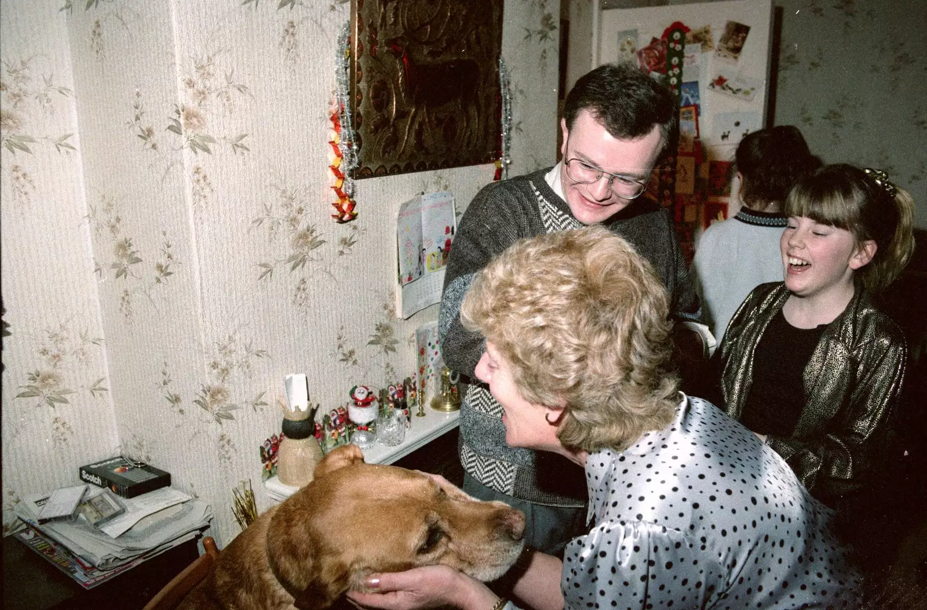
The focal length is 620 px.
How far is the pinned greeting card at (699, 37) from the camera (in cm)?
345.5
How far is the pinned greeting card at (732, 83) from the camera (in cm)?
336.7
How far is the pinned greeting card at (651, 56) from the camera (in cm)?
371.5
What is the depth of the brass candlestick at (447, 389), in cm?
253.3
